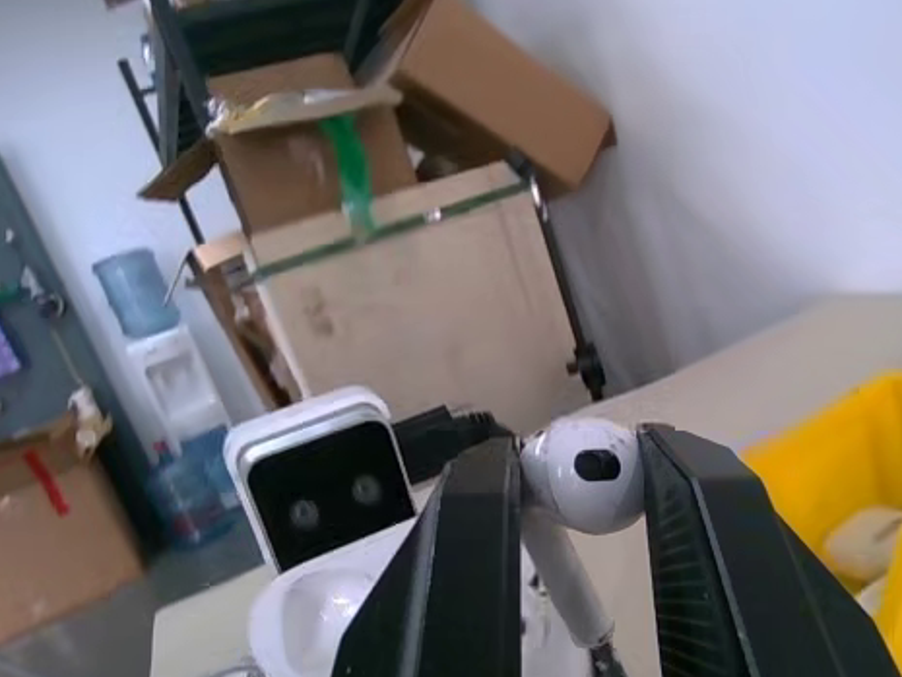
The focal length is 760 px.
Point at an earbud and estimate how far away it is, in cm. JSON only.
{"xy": [582, 462], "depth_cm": 10.0}
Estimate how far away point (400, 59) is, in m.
1.02
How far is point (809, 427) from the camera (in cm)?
42.5
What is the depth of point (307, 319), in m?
1.04
